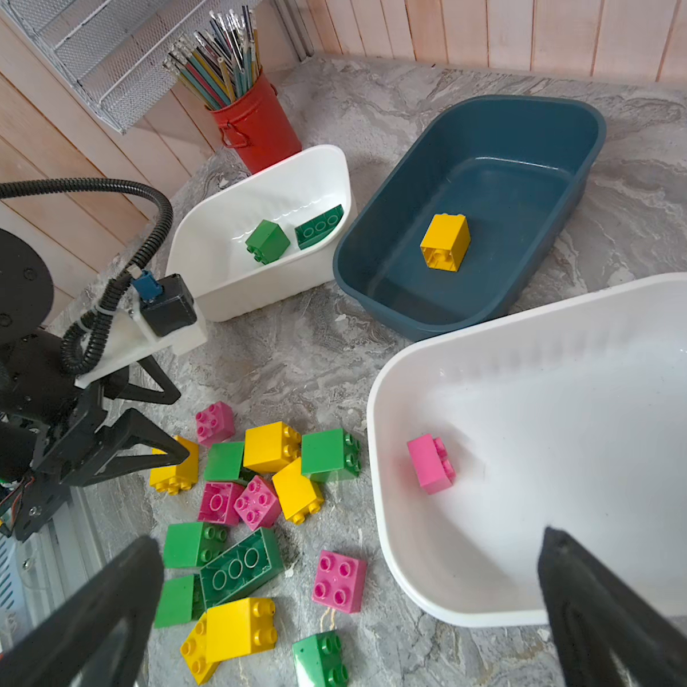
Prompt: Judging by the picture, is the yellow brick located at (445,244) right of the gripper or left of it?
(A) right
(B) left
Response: A

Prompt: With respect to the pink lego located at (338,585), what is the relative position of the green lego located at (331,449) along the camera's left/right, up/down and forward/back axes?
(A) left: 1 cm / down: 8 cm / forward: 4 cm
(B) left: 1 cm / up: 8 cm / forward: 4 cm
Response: B

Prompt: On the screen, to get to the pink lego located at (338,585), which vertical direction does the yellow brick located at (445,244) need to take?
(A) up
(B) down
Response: B

